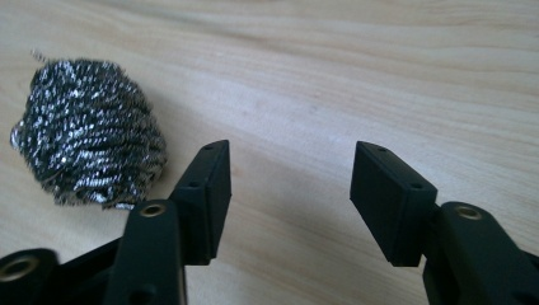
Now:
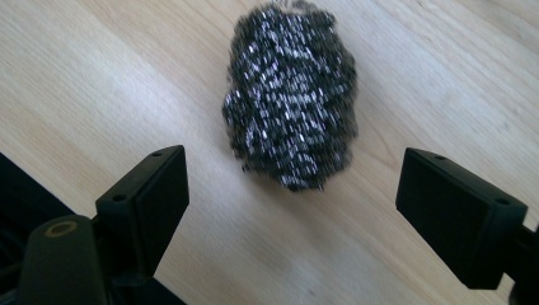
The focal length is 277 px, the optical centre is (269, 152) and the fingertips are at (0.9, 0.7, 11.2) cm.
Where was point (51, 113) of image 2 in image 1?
out of view
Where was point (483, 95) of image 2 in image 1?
[285, 94]
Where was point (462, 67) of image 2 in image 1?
[259, 81]
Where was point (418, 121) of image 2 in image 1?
[244, 129]
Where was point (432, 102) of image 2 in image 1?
[247, 111]
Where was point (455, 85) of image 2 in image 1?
[260, 94]
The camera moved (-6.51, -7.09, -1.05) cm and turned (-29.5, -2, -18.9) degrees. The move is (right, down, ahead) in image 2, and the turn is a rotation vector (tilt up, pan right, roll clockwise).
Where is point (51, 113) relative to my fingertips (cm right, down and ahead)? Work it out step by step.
Same point in image 1: out of view, so can't triangulate
Depth ≈ 14.6 cm
Right of the camera = (x - centre x) × depth / focal length = (51 - 269) × 14.6 / 277 = -11.5 cm
Down from the camera = (y - centre y) × depth / focal length = (113 - 152) × 14.6 / 277 = -2.1 cm
From the fingertips = (right, down, depth) - fingertips = (-11.5, -2.1, 14.6) - (0.9, 0.7, 11.2) = (-12.4, -2.8, 3.4) cm
Would closing now pinch that exact spot? no
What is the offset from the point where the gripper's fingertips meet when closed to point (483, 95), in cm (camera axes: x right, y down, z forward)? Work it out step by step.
Same point in image 1: (285, 94)
Lens distortion: small
With the camera's turn undone = (285, 94) rotated by (29.5, 2, 18.9) degrees = (353, -74)
Disparity in y = -74 - 95 = -169 px
Pixels from centre = -74 - 152 = -226 px
Depth = (focal length × move down - pixels from centre × move ahead) / disparity = (277 × (-7.09) - (-226) × (-1.05)) / (-169) = (-1963.93 - 237.3) / (-169) = -2201.23 / (-169) = 13.0 cm
Right of the camera ≈ 10.2 cm
Down from the camera ≈ -2.7 cm
From the fingertips = (right, down, depth) - fingertips = (10.2, -2.7, 13.0) - (0.9, 0.7, 11.2) = (9.3, -3.4, 1.8) cm
Would closing now pinch that exact spot? no
